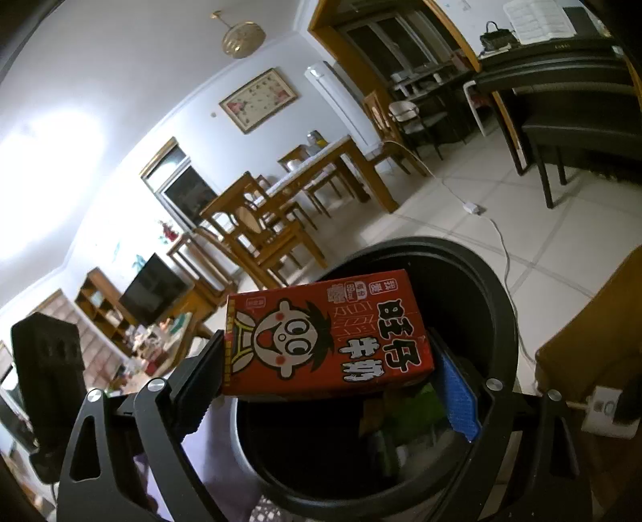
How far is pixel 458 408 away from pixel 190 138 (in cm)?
373.8

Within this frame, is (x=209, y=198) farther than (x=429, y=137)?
Yes

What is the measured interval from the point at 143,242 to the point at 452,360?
393.4 cm

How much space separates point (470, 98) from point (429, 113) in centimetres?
51.7

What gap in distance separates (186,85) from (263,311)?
12.593 ft

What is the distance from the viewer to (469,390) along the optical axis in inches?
2.56

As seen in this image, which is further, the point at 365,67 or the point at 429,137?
the point at 365,67

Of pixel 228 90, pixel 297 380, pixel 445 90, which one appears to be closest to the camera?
pixel 297 380

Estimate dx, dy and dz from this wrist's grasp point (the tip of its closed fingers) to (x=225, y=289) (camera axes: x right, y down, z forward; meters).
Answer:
(-1.336, 0.263, 3.071)

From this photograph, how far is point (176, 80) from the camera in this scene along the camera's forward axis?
2201mm

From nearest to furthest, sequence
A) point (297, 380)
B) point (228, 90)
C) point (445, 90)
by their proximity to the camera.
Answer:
point (297, 380) < point (445, 90) < point (228, 90)

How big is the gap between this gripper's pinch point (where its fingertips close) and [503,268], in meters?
1.136

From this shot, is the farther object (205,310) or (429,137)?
(205,310)

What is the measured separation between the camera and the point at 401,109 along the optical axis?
80.69 inches

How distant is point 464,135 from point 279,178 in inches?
97.13

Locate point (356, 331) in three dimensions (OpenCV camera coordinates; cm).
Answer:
(1.4, 2.7, 10.1)

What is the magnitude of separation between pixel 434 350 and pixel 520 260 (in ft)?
3.802

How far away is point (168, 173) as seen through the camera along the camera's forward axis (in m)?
2.839

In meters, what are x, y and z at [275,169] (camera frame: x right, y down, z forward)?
(-0.657, -1.354, 3.174)

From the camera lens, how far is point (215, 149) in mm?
2885

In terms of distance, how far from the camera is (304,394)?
0.092 meters

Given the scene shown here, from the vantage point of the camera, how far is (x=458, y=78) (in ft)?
7.135

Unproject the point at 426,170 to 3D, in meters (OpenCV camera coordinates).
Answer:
(1.040, -0.977, 2.210)

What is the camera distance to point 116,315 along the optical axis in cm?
280.4

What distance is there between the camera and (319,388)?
0.089 m

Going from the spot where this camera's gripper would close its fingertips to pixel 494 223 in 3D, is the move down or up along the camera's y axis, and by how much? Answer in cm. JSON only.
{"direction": "up", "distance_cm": 28.3}

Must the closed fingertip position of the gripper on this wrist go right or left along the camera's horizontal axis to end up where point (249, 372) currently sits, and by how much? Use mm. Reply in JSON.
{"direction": "left", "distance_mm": 32}
